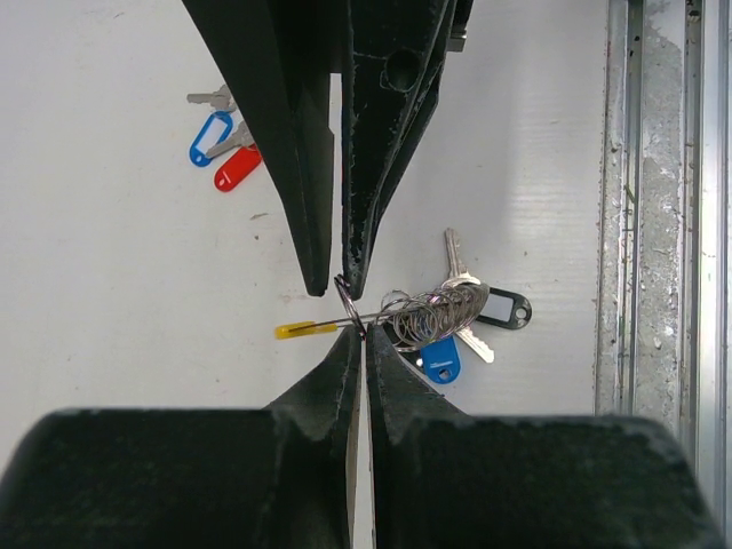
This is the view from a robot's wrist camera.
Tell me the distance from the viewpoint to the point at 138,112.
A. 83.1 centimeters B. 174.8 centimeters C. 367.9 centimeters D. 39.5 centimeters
D. 39.5 centimeters
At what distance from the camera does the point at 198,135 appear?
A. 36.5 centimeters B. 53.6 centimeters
A. 36.5 centimeters
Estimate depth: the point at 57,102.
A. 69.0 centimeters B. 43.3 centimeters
B. 43.3 centimeters
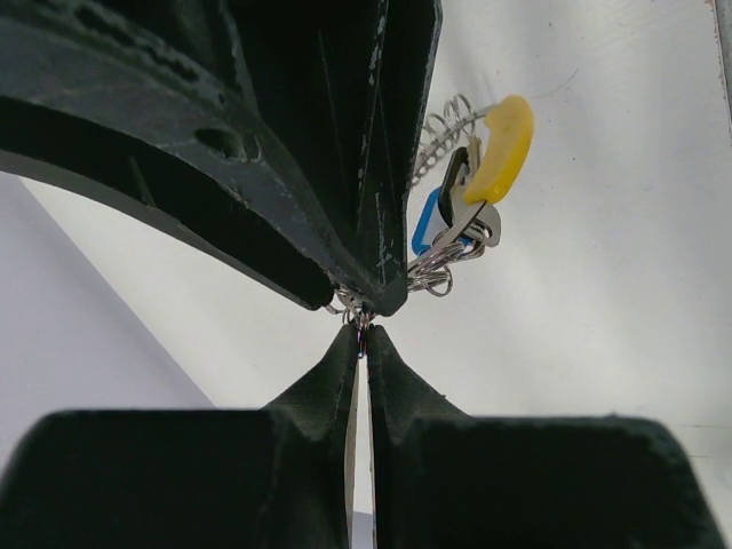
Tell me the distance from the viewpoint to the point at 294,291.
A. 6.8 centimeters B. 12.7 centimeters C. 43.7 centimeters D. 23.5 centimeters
B. 12.7 centimeters
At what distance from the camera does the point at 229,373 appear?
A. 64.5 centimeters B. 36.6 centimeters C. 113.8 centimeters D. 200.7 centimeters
A. 64.5 centimeters
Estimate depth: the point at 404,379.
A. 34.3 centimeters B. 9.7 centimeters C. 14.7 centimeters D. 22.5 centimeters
B. 9.7 centimeters
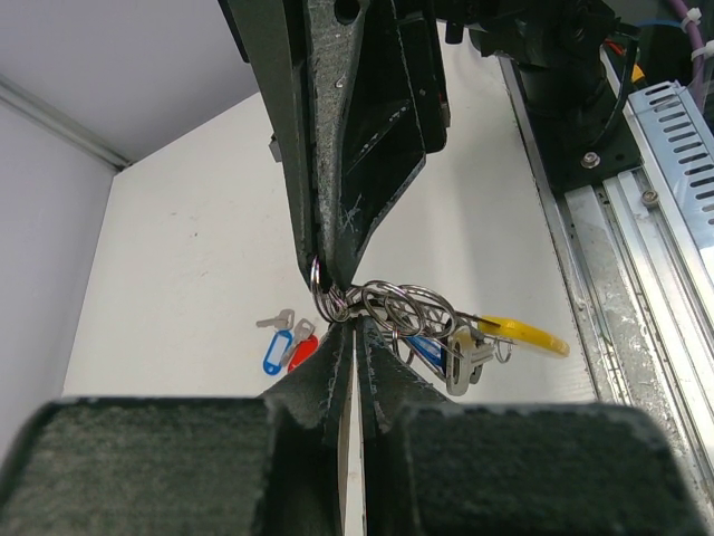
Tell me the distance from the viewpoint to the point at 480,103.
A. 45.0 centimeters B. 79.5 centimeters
A. 45.0 centimeters
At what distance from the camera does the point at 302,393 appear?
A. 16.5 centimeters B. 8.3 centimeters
B. 8.3 centimeters
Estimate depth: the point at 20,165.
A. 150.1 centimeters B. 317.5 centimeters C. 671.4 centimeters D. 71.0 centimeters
D. 71.0 centimeters
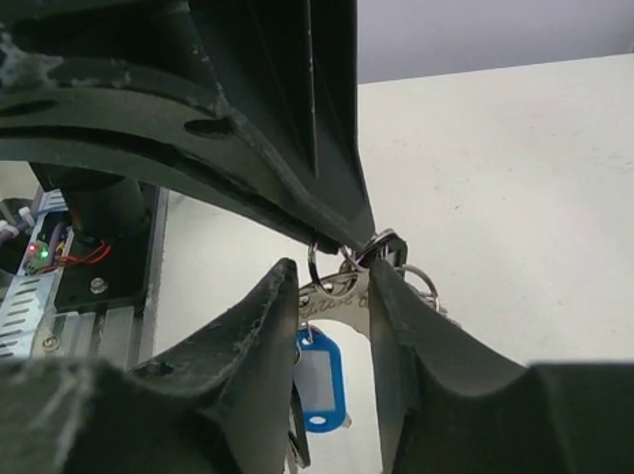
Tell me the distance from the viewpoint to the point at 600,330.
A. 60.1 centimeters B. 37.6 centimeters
B. 37.6 centimeters
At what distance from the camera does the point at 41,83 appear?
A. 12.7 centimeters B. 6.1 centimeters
B. 6.1 centimeters
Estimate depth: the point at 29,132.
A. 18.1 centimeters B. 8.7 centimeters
B. 8.7 centimeters
